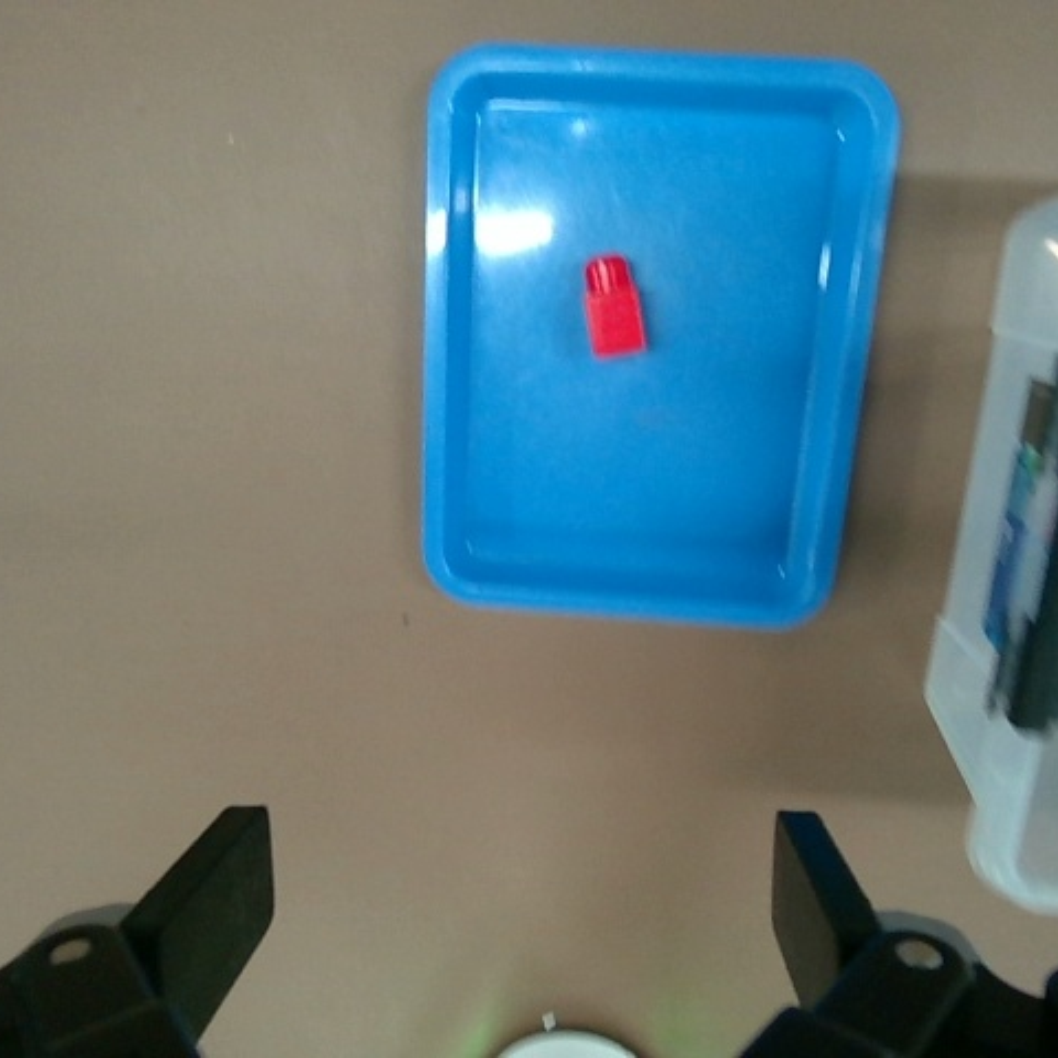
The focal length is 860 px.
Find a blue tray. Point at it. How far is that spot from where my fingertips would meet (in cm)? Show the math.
Where the fingertips would meet: pixel (521, 861), depth ≈ 16.4 cm
Blue tray: pixel (668, 479), depth ≈ 55.8 cm
Forward = object depth - fingertip depth = 55.8 - 16.4 = 39.4 cm
Right of the fingertips ≈ 7.1 cm
Down from the fingertips ≈ -10.1 cm
Straight-line distance = √(forward² + right² + down²) = √(39.4² + 7.1² + (-10.1)²) = 41.3 cm
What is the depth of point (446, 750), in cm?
62.4
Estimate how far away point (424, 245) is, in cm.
52.4
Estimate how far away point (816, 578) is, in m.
0.541
